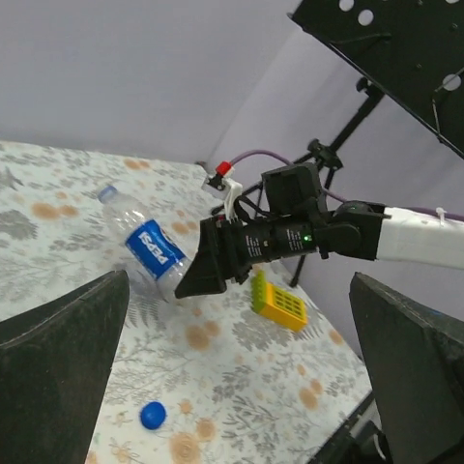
The blue cap @ (152, 413) is approximately 2.9 centimeters in width.
The depth at the blue cap @ (152, 413) is 44.9 centimeters.
